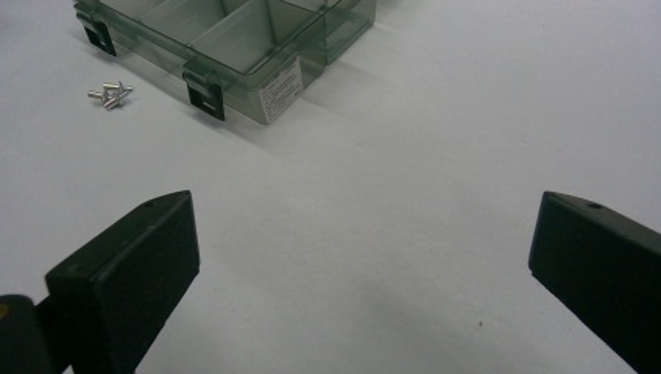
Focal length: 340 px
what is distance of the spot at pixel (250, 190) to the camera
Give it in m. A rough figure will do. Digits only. 0.19
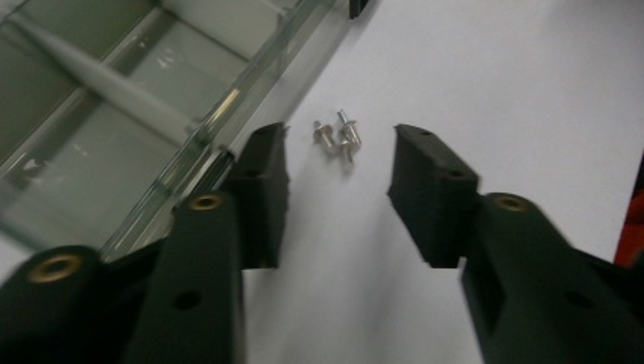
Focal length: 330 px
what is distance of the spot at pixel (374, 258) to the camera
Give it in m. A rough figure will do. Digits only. 0.14
